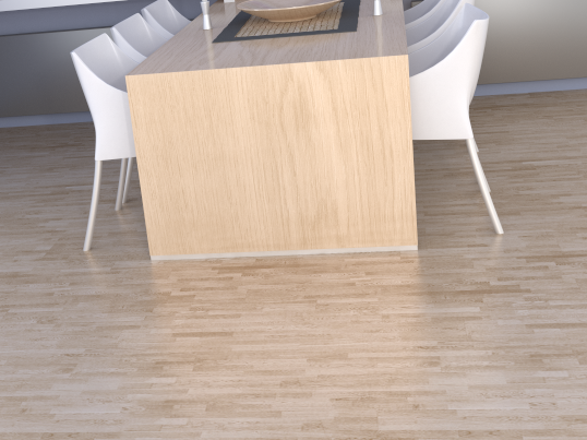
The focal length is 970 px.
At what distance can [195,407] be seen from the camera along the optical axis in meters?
2.63

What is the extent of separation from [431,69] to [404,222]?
0.56 m

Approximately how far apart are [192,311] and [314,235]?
0.60 metres

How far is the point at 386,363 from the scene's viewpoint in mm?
2789

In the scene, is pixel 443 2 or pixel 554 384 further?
pixel 443 2

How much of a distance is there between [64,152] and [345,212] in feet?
7.63

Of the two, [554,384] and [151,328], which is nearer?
[554,384]

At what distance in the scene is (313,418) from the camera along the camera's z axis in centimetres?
254

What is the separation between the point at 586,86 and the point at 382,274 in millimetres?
2794

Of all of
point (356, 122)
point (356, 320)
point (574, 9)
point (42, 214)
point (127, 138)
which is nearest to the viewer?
point (356, 320)

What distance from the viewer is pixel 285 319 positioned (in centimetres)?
310

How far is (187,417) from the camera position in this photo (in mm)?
2590

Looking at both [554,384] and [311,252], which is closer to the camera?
[554,384]

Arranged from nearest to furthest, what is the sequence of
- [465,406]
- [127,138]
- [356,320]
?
[465,406] < [356,320] < [127,138]

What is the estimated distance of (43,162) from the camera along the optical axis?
516 centimetres

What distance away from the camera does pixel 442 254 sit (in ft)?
11.5

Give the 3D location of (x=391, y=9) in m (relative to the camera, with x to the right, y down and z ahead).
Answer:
(0.44, -0.95, 4.36)

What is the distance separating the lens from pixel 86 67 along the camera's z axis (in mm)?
3598

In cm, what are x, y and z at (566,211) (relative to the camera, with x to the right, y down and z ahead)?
(105, -4, 381)

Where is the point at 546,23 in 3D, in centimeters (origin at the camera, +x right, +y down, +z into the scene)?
(140, -109, 544)

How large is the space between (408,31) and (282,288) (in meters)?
1.68

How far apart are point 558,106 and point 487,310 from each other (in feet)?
8.41

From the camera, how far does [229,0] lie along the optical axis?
5167mm
